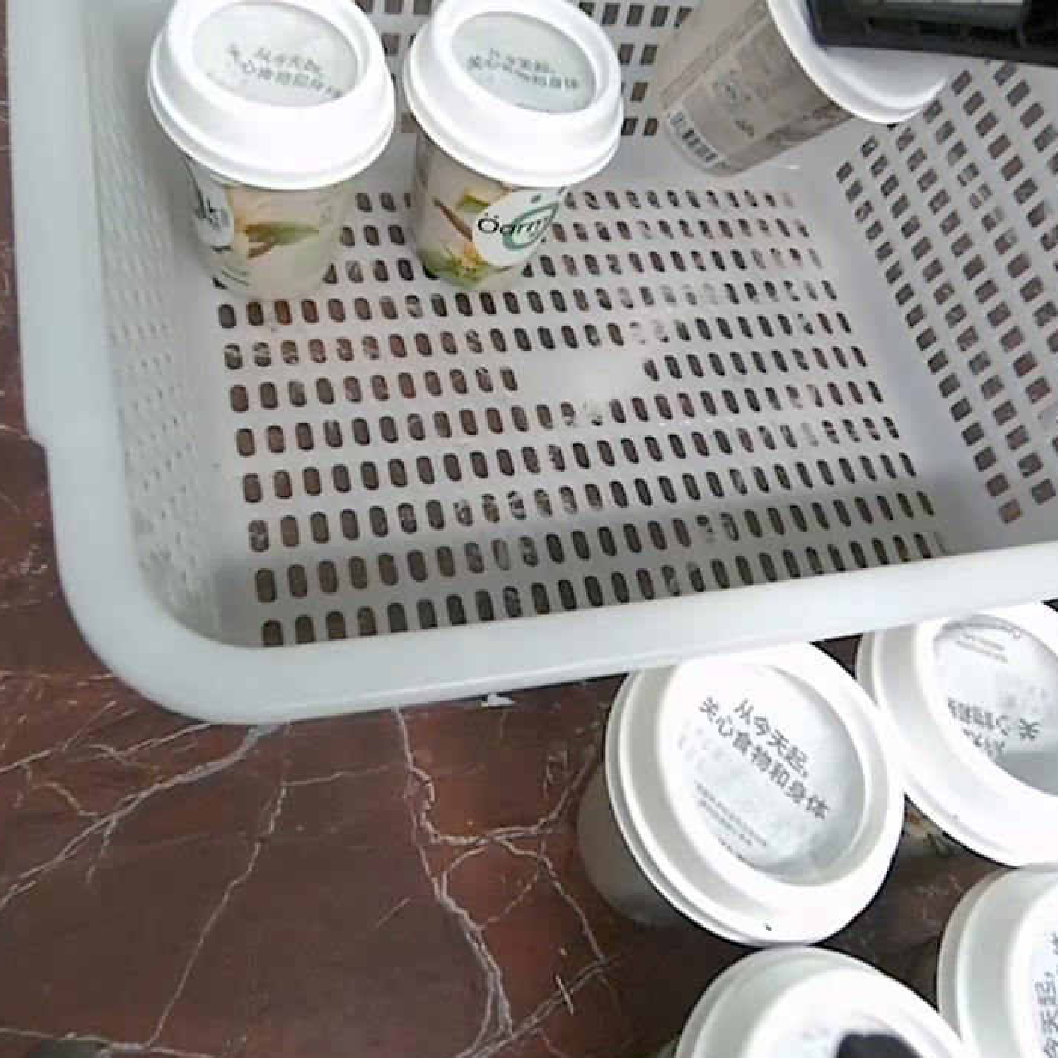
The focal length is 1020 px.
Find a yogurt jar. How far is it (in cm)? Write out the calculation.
Position in the image: (268, 88)
Opposite edges: (183, 157), (392, 90)
Span in pixels = √((392 − 183)² + (157 − 90)²) = 219 px
True span ≈ 6.4 cm
Depth = focal length × true span ÷ span in pixels = 1020 × 6.4 ÷ 219 = 29.8 cm
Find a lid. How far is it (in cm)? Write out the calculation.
Position in the image: (510, 64)
Opposite edges: (419, 33), (620, 134)
Span in pixels = √((620 − 419)² + (134 − 33)²) = 225 px
True span ≈ 6.9 cm
Depth = focal length × true span ÷ span in pixels = 1020 × 6.9 ÷ 225 = 31.3 cm
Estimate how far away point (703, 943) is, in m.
0.296
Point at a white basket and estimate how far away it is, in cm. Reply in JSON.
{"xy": [881, 384], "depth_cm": 40.8}
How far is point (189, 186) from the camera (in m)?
0.323
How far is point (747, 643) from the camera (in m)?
0.223
